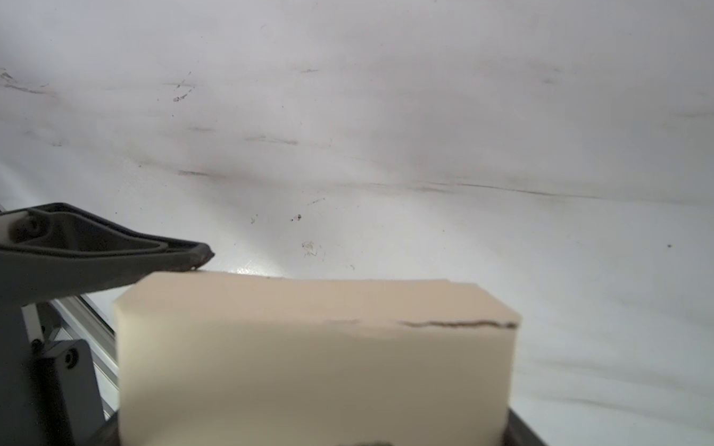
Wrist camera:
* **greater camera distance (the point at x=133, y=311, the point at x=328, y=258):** the point at x=328, y=258
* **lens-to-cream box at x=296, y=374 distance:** 0.074 m
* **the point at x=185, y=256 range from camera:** 0.115 m
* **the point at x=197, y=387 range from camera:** 0.070 m
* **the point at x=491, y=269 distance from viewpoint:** 0.266 m
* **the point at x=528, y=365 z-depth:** 0.268 m
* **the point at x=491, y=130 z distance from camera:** 0.261 m
